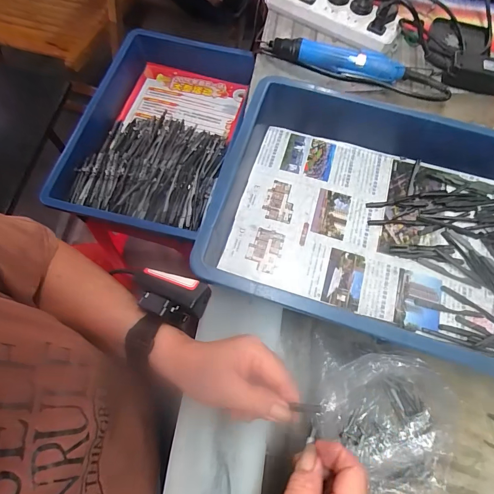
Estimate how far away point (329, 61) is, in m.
0.50
